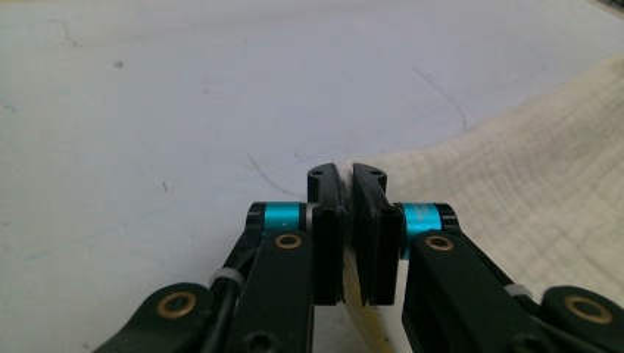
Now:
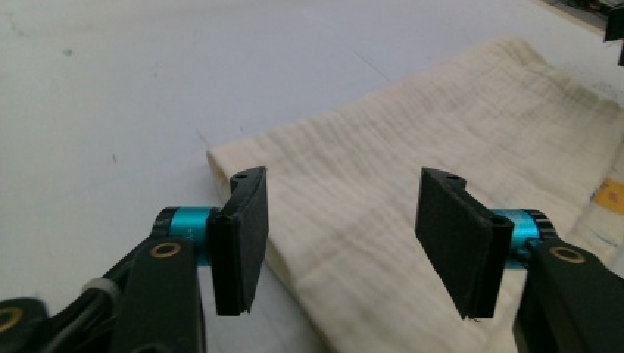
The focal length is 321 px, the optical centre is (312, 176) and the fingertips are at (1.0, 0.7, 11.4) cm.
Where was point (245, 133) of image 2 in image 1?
[300, 160]
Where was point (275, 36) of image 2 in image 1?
[327, 47]
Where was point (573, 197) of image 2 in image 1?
out of view
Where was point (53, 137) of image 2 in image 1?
[103, 159]
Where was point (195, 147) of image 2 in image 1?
[247, 176]
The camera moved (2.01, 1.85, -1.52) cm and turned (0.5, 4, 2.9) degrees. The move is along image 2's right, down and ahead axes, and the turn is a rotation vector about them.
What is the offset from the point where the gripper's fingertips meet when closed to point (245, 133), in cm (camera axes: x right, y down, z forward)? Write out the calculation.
Same point in image 1: (300, 160)
Lens distortion: small
With the camera's turn undone = (300, 160) rotated by (-0.5, -4, -2.9) degrees = (277, 164)
Shift in x = 277 - 245 = 32 px
Pixels from centre = 277 - 312 = -35 px
Depth = (focal length * move right - pixels from centre * move ahead) / shift = (321 * 2.01 - (-35) * (-1.52)) / 32 = (645.21 - 53.2) / 32 = 592.01 / 32 = 18.5 cm
Right of the camera = (x - centre x) * depth / focal length = (245 - 312) * 18.5 / 321 = -3.9 cm
Down from the camera = (y - centre y) * depth / focal length = (133 - 176) * 18.5 / 321 = -2.5 cm
Offset = (right, down, depth) - fingertips = (-3.9, -2.5, 18.5) - (1.0, 0.7, 11.4) = (-4.9, -3.2, 7.1) cm
Would closing now pinch that exact spot? no
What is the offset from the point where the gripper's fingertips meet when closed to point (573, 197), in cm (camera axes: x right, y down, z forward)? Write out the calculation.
Same point in image 1: out of view, so can't triangulate
Depth ~ 19.1 cm
Right of the camera ~ 15.7 cm
Down from the camera ~ 1.3 cm
Offset = (right, down, depth) - fingertips = (15.7, 1.3, 19.1) - (1.0, 0.7, 11.4) = (14.7, 0.6, 7.7) cm
Would closing now pinch that exact spot? no
